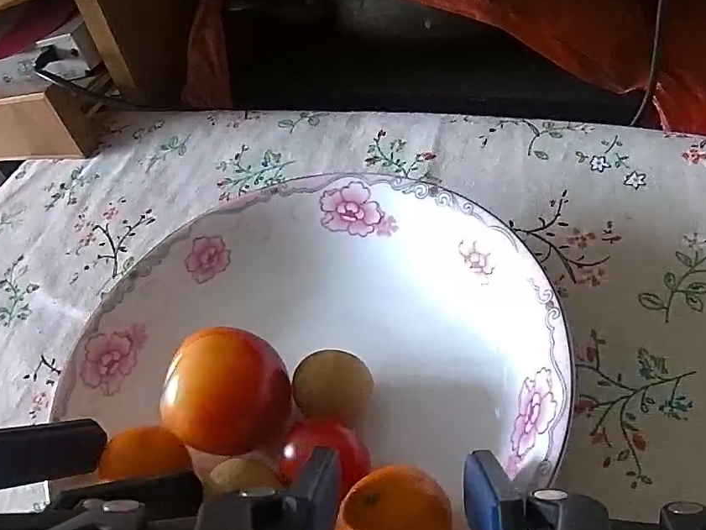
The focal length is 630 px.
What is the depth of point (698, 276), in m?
0.218
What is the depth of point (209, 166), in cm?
33.1
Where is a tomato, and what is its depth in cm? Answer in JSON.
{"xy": [227, 389], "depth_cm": 18.4}
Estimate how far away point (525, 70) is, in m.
0.354
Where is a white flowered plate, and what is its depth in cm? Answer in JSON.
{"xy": [405, 275], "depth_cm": 23.5}
